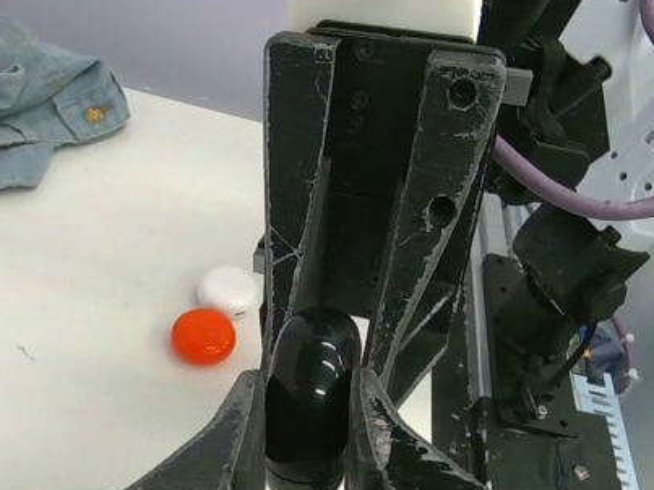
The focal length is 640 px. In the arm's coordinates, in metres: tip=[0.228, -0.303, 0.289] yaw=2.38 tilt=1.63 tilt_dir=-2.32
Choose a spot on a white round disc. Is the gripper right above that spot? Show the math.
White round disc: at (226, 287)
Spot straight below the gripper: (308, 382)
Error right in the picture ~ -0.025 m
Error up in the picture ~ 0.269 m
Picture right, in the arm's axes = (cos(yaw), sin(yaw)) = (cos(2.38), sin(2.38)) = (-0.724, 0.690)
Picture up, in the arm's axes = (-sin(yaw), cos(yaw)) = (-0.690, -0.724)
Move = error right * picture right + error up * picture up = -0.025 * (-0.724, 0.690) + 0.269 * (-0.690, -0.724) = (-0.168, -0.212) m
New position = tip + move = (0.228, -0.303) + (-0.168, -0.212) = (0.060, -0.515) m
Distance to move = sqrt((-0.168)**2 + (-0.212)**2) = 0.270 m
Lined up (within 0.02 m)? 0.270 >= 0.02, so no
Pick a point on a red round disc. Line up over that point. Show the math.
Red round disc: at (203, 336)
Spot straight below the gripper: (308, 382)
Error right in the picture ~ -0.037 m
Error up in the picture ~ 0.217 m
Picture right, in the arm's axes = (cos(yaw), sin(yaw)) = (cos(2.38), sin(2.38)) = (-0.724, 0.690)
Picture up, in the arm's axes = (-sin(yaw), cos(yaw)) = (-0.690, -0.724)
Move = error right * picture right + error up * picture up = -0.037 * (-0.724, 0.690) + 0.217 * (-0.690, -0.724) = (-0.123, -0.183) m
New position = tip + move = (0.228, -0.303) + (-0.123, -0.183) = (0.105, -0.486) m
Distance to move = sqrt((-0.123)**2 + (-0.183)**2) = 0.220 m
Already lined up (within 0.02 m)? 0.220 >= 0.02, so no
